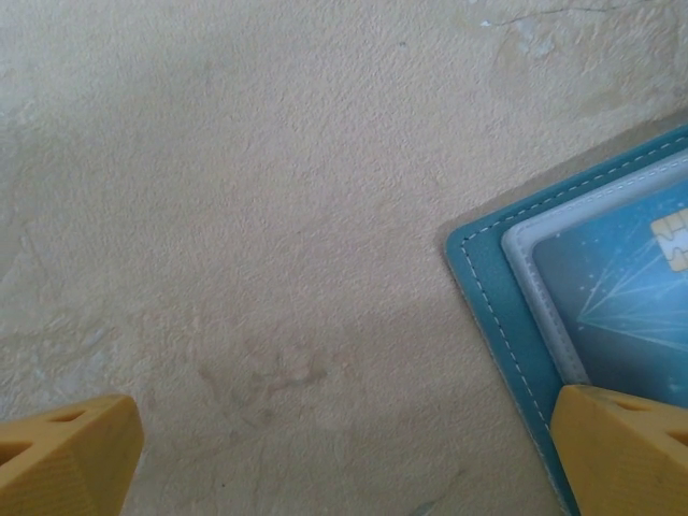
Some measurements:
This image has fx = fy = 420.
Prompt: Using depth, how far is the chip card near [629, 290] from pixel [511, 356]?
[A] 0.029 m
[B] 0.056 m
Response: [A]

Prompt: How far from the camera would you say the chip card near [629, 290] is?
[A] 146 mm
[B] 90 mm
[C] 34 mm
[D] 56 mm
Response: [B]

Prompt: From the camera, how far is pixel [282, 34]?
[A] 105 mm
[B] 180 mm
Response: [A]

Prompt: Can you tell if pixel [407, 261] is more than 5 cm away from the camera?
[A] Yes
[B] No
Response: [A]

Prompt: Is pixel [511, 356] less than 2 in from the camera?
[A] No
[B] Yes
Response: [A]

